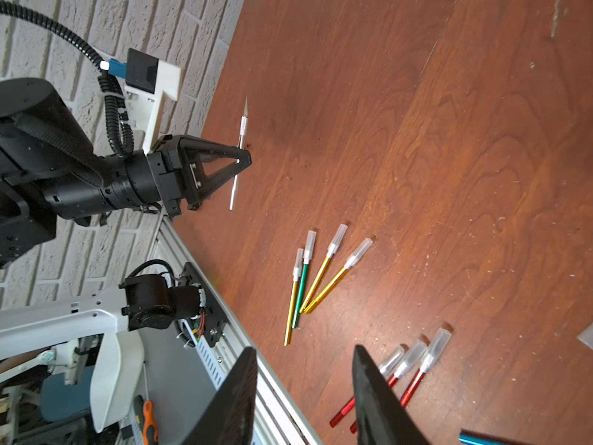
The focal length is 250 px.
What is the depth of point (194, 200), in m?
0.306
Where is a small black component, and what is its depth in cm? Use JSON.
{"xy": [142, 64], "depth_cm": 24.5}
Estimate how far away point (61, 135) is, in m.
0.219
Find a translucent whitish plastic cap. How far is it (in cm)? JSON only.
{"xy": [355, 256], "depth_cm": 32.5}
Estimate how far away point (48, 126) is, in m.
0.211
